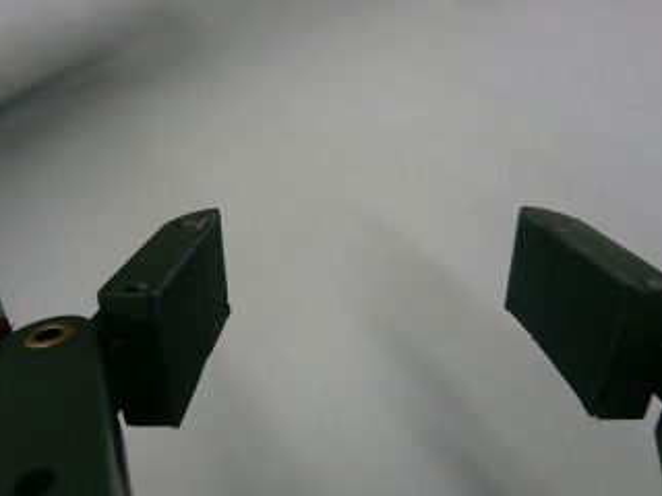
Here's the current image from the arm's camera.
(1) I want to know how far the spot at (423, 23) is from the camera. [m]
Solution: Roughly 0.268 meters from the viewpoint.
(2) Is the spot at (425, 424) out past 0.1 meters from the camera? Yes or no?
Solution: Yes.
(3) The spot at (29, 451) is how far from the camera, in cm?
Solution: 5.2 centimeters from the camera.
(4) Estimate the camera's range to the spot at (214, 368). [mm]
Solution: Maybe 182 millimeters.
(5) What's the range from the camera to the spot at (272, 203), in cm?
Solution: 22.1 centimeters.
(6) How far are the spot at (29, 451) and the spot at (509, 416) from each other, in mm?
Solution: Around 137 millimeters, point to point.
